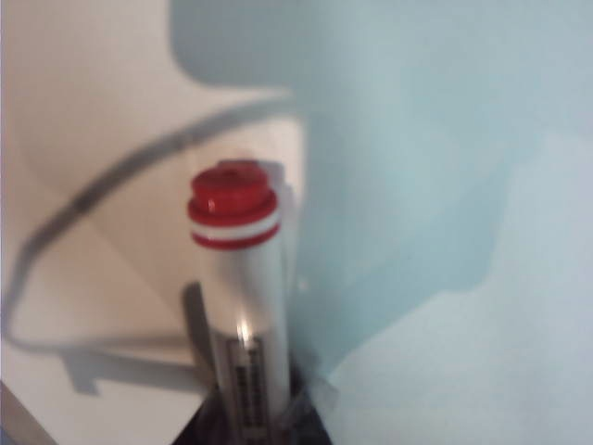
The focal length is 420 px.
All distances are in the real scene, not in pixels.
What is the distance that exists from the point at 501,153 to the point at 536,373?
52mm

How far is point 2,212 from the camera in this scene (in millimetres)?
97

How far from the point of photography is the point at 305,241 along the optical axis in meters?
0.086

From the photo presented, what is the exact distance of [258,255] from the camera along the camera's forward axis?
0.240 ft

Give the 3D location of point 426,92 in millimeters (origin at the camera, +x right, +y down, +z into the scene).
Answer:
(20, -21, 68)

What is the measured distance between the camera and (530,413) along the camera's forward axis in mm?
98

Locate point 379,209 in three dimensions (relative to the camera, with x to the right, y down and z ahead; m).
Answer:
(0.015, -0.002, 0.080)

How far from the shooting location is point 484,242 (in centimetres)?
7.9

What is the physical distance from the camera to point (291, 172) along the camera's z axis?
0.079m

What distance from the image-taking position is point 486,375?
0.095m

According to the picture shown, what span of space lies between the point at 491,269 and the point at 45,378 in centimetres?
12.7

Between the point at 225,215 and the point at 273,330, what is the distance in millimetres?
26

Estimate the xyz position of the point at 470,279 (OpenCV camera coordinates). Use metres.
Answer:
(0.033, 0.012, 0.083)

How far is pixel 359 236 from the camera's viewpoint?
0.274ft

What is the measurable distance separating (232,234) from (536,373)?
7.3 centimetres

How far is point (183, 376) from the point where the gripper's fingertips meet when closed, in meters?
0.030

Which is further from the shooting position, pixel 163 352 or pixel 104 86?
pixel 163 352

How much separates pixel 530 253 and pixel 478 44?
0.039 metres

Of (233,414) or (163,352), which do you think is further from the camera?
(163,352)

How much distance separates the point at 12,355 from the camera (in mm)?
124

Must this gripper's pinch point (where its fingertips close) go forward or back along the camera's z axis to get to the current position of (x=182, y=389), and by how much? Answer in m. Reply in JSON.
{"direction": "forward", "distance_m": 0.021}

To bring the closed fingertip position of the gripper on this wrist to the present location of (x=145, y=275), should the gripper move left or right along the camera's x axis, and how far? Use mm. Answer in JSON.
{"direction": "left", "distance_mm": 28}

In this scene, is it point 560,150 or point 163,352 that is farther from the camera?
point 163,352

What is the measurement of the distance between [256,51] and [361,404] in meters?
0.086

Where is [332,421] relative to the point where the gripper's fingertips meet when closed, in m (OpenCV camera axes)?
(0.017, 0.016, 0.016)
